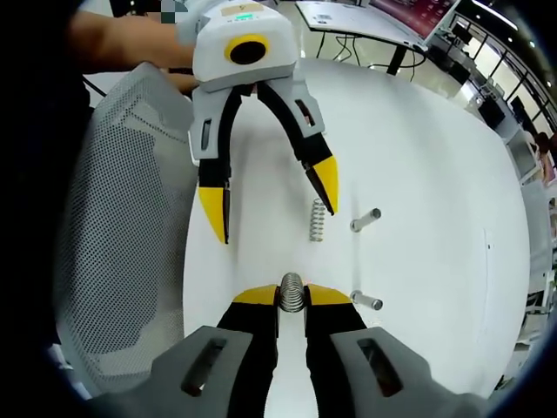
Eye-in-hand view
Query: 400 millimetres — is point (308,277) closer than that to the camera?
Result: Yes.
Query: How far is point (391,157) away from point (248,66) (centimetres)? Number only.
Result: 26.0
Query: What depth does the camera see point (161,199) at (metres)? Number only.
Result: 0.207
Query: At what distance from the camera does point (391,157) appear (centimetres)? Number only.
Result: 26.2
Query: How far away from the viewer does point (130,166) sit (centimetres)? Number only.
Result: 16.0
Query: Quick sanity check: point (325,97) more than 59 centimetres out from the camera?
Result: No.
